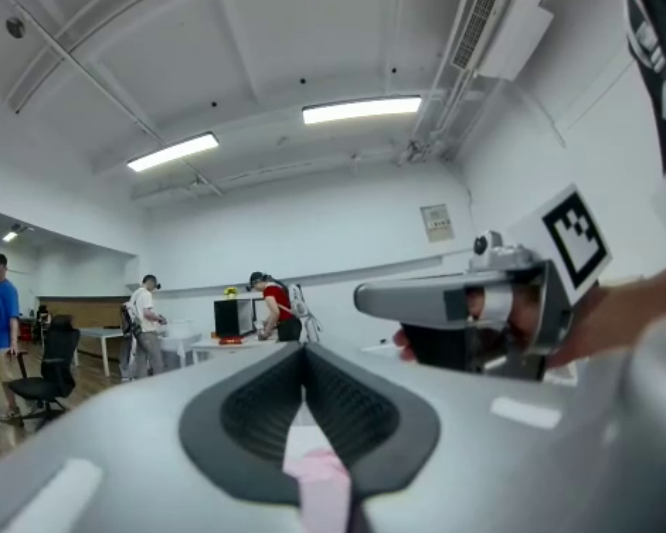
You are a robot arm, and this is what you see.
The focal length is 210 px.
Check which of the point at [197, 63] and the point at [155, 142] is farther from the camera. the point at [155, 142]
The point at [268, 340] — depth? around 2.13 m
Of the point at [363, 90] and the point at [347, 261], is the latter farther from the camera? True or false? true
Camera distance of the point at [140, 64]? around 0.95 m
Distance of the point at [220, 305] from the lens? around 2.33 m
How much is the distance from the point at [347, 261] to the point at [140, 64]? around 3.33 m
